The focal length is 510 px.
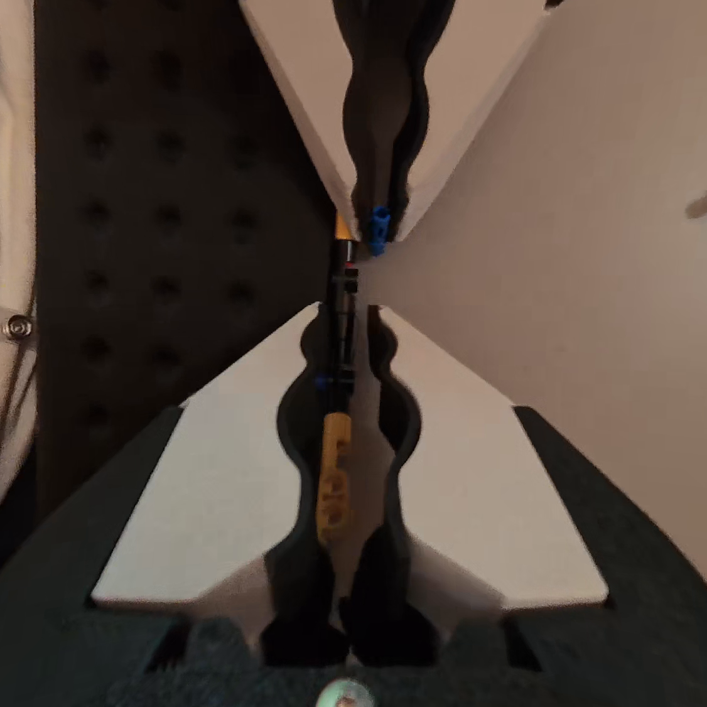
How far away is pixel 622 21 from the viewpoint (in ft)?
0.484

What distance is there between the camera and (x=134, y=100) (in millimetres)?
152

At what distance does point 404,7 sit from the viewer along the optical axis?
156mm

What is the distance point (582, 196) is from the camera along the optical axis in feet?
0.506

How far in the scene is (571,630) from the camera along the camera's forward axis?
6.0 centimetres

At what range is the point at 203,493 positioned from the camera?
0.254ft

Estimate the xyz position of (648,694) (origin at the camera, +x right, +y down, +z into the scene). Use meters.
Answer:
(0.032, 0.037, 0.053)

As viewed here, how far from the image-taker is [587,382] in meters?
0.160

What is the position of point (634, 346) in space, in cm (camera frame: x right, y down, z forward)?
(8.7, -0.2, 15.6)

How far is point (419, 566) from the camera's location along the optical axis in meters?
0.068

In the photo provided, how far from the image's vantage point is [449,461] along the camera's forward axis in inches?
3.27

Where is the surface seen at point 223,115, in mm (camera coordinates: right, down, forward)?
(-38, -69, 149)
